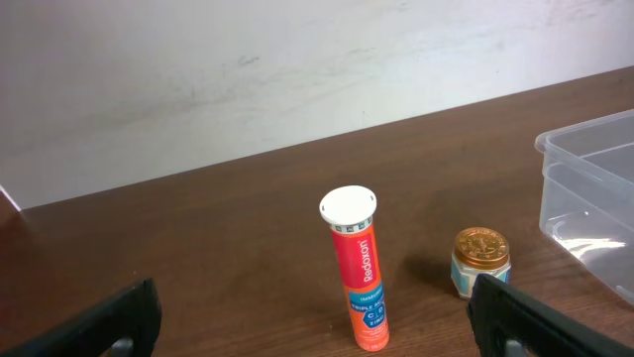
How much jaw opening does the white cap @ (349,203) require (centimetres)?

Around 3.2cm, I'd say.

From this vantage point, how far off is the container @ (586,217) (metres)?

About 0.252m.

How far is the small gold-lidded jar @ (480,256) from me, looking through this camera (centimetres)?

The camera is 23.9cm from the small gold-lidded jar @ (480,256).

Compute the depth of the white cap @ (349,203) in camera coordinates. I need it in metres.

The depth is 0.182m.

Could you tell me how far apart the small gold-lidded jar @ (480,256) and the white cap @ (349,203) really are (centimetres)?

It's about 12.7cm.

